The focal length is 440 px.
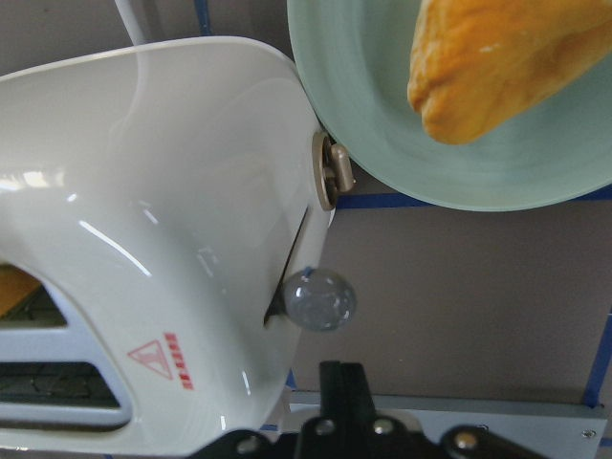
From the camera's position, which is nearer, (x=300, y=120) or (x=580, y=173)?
(x=300, y=120)

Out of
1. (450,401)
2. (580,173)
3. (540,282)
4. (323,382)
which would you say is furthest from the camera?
(450,401)

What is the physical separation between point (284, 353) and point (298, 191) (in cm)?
6.6

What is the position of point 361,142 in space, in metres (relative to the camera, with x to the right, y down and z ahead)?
(0.026, -0.044, 0.234)

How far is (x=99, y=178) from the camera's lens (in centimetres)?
11.4

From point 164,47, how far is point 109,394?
16.4cm

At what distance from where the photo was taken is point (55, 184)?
11.2 centimetres

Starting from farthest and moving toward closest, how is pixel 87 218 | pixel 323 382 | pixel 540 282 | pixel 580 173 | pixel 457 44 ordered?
pixel 540 282
pixel 580 173
pixel 457 44
pixel 323 382
pixel 87 218

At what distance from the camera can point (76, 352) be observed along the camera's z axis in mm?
146

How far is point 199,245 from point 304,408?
0.327m

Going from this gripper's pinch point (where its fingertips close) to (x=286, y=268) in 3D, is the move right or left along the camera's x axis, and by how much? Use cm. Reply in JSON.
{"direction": "left", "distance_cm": 2.0}

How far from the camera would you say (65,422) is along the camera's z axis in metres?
0.175

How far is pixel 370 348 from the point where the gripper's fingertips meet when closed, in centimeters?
19.6

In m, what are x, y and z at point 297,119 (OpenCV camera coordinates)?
(-0.006, -0.049, 0.201)

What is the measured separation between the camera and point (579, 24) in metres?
0.166

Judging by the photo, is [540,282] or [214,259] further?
[540,282]

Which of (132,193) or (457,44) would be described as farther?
(457,44)

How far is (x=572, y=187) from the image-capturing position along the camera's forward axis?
226 mm

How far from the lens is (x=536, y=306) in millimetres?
299

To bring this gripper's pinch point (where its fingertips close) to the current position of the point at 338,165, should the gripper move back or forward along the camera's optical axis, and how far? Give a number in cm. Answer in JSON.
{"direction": "forward", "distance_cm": 5.4}

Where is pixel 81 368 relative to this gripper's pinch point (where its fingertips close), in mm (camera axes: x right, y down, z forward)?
(-103, -3, 17)

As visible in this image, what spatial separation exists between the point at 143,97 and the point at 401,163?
13.7 centimetres

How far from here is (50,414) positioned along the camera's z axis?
17.4cm

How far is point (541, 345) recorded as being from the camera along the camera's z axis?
0.317 meters

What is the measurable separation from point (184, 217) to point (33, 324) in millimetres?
71

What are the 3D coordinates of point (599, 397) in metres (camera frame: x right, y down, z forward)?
(0.220, 0.131, 0.336)

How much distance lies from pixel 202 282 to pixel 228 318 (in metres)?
0.014
